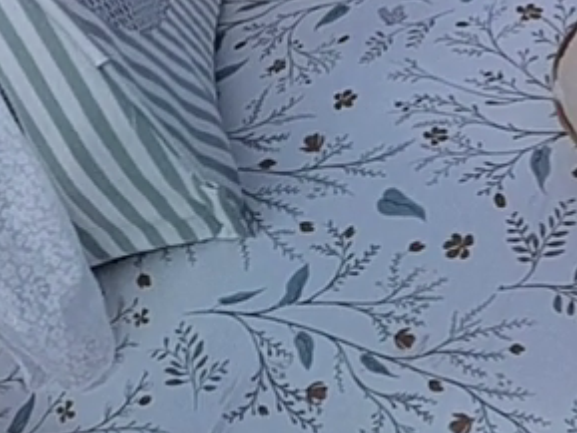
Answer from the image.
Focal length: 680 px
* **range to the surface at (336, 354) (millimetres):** 353
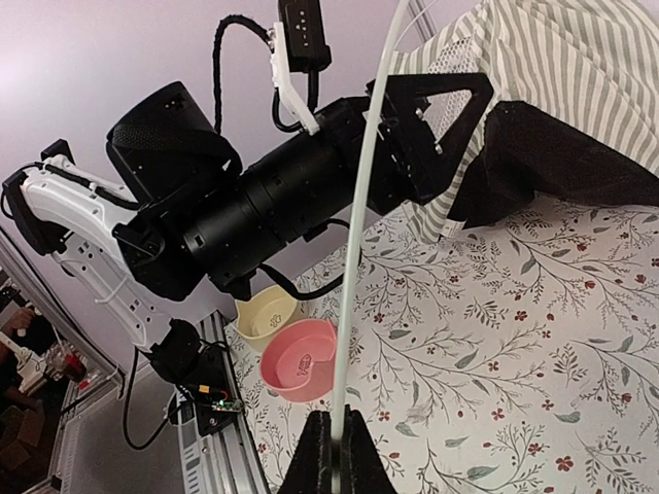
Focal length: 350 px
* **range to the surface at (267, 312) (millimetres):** 635
